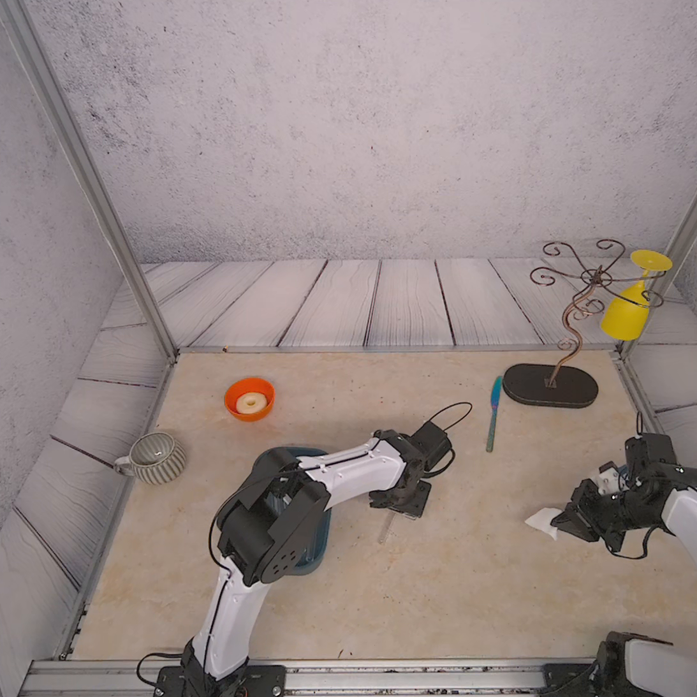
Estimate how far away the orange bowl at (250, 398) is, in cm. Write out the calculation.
Physical size ≈ 11.6 cm
Edge pixels: (227, 387), (272, 409)
Apparent size = √((272 - 227)² + (409 - 387)²) = 50 px
Focal length ≈ 480 px
Distance = focal length × physical size / apparent size = 480 × 11.6 / 50 = 111.4 cm
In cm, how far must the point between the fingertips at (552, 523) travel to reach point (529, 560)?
10.4
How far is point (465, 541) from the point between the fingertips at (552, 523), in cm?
16.6
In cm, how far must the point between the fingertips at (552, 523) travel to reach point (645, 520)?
17.6
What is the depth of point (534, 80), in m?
0.82
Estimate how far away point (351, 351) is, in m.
1.25
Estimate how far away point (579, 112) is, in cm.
85.5
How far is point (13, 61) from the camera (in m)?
0.75
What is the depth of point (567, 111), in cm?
85.1
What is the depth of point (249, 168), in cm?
93.0
